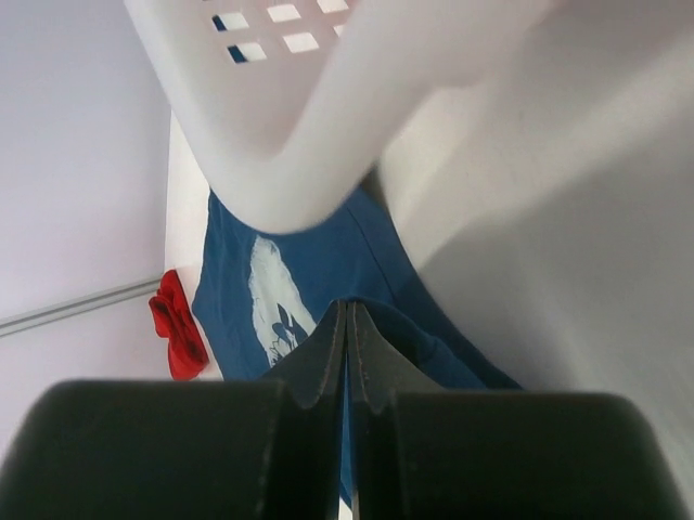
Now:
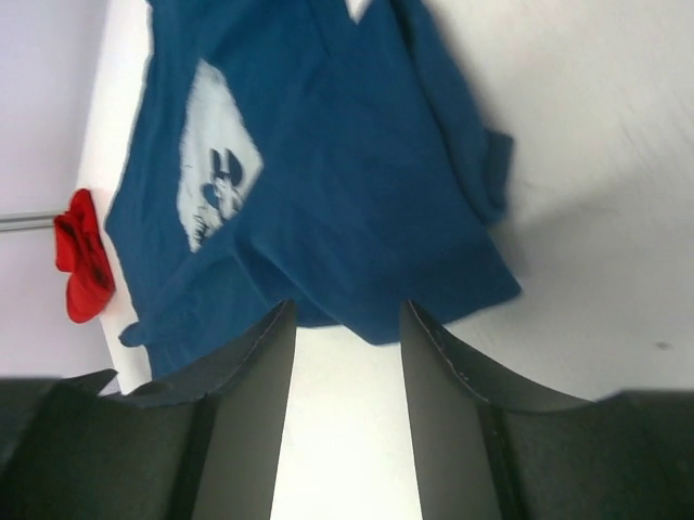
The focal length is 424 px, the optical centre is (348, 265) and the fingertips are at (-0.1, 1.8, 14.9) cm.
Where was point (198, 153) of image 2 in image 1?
[265, 297]
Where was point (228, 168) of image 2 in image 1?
[292, 324]
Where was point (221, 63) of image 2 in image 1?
[276, 242]
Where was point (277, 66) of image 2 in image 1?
[329, 262]
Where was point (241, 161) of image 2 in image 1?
[304, 329]
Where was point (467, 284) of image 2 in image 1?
out of view
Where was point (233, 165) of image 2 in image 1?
[297, 326]
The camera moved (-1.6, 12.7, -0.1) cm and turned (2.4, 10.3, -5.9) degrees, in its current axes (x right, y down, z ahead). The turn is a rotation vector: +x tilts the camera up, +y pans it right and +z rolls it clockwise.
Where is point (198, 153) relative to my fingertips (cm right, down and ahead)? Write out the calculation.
Same point in image 1: (265, 297)
Lens distortion: small
Corrected for the turn = (265, 297) rotated by (-2.4, -10.3, 5.9) degrees = (178, 304)
Disparity in y = 304 - 153 = 151 px
Pixels from centre = 304 - 265 = 39 px
Depth = (focal length * move down - pixels from centre * move ahead) / disparity = (424 * 12.7 - 39 * (-0.1)) / 151 = (5384.8 - (-3.9)) / 151 = 5388.7 / 151 = 35.7 cm
Right of the camera = (x - centre x) * depth / focal length = (198 - 348) * 35.7 / 424 = -12.6 cm
Down from the camera = (y - centre y) * depth / focal length = (153 - 265) * 35.7 / 424 = -9.4 cm
From the fingertips = (right, down, depth) - fingertips = (-12.6, -9.4, 35.7) - (-0.1, 1.8, 14.9) = (-12.5, -11.2, 20.8) cm
Between the fingers? no
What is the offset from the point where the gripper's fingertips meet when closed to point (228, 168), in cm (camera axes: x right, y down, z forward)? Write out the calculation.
Same point in image 1: (292, 324)
Lens distortion: small
Corrected for the turn = (292, 324) rotated by (-2.4, -10.3, 5.9) degrees = (204, 335)
Disparity in y = 335 - 168 = 167 px
Pixels from centre = 335 - 265 = 70 px
Depth = (focal length * move down - pixels from centre * move ahead) / disparity = (424 * 12.7 - 70 * (-0.1)) / 167 = (5384.8 - (-7)) / 167 = 5391.8 / 167 = 32.3 cm
Right of the camera = (x - centre x) * depth / focal length = (228 - 348) * 32.3 / 424 = -9.1 cm
Down from the camera = (y - centre y) * depth / focal length = (168 - 265) * 32.3 / 424 = -7.4 cm
From the fingertips = (right, down, depth) - fingertips = (-9.1, -7.4, 32.3) - (-0.1, 1.8, 14.9) = (-9.0, -9.2, 17.4) cm
Between the fingers? no
